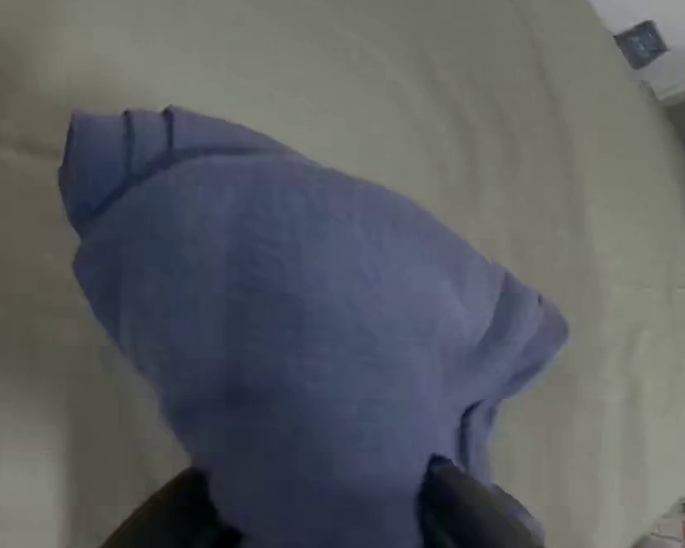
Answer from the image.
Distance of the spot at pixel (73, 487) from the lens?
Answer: 113 millimetres.
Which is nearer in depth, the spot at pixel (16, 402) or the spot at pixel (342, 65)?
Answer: The spot at pixel (16, 402).
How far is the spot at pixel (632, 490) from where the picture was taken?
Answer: 412 millimetres.
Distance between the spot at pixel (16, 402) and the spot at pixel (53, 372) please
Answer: 14 millimetres.
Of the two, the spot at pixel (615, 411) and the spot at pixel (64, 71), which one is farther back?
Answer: The spot at pixel (615, 411).
